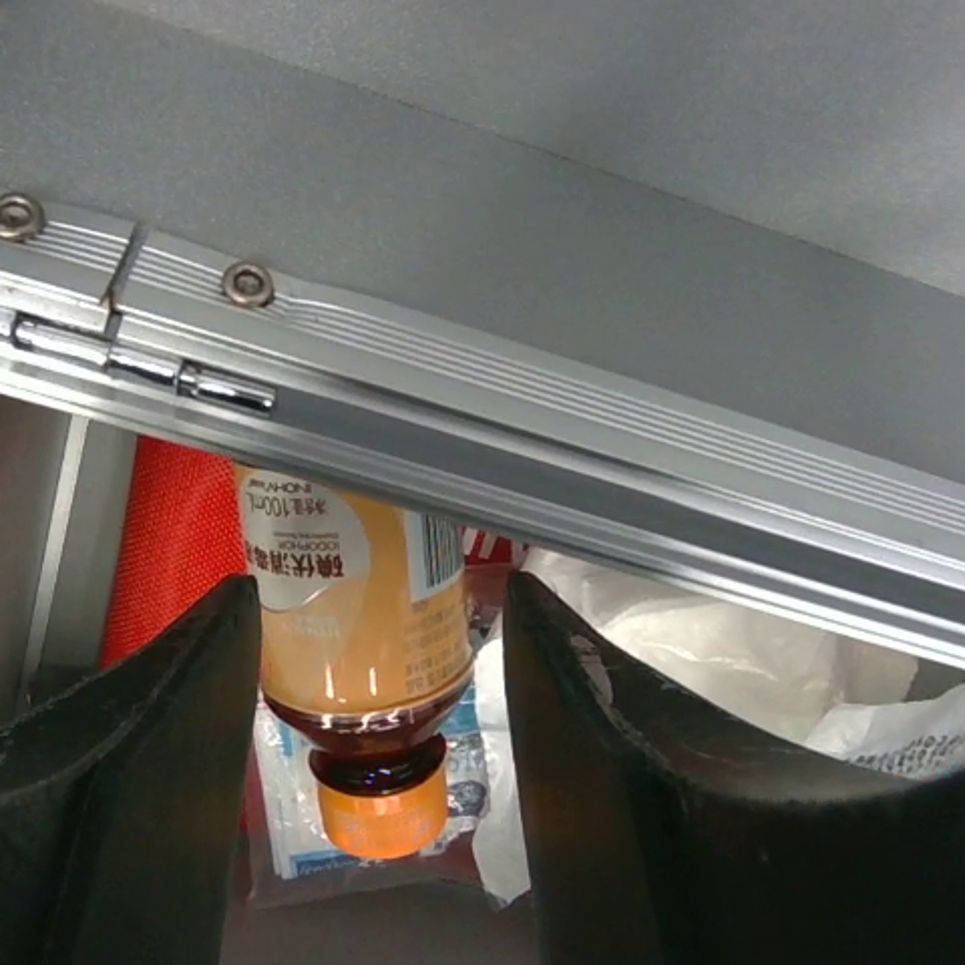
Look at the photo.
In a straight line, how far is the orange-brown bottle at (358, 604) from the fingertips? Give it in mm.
11

